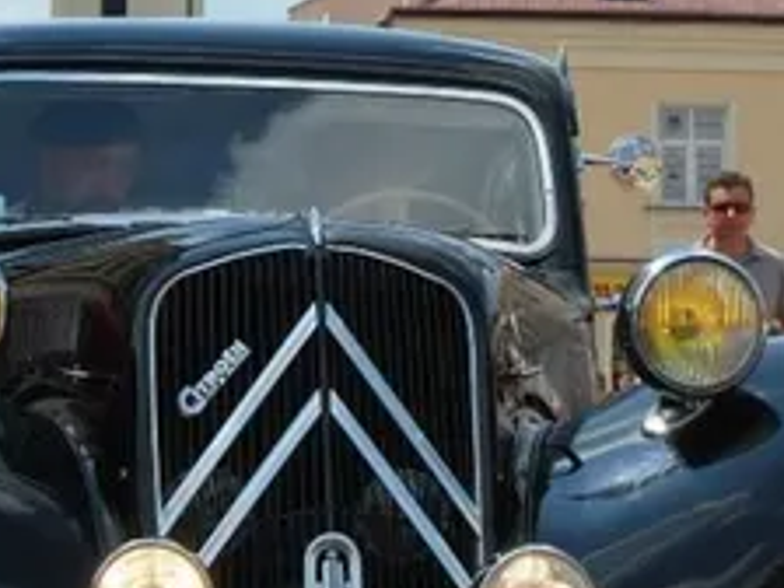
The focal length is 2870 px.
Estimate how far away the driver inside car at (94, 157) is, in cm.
668.4
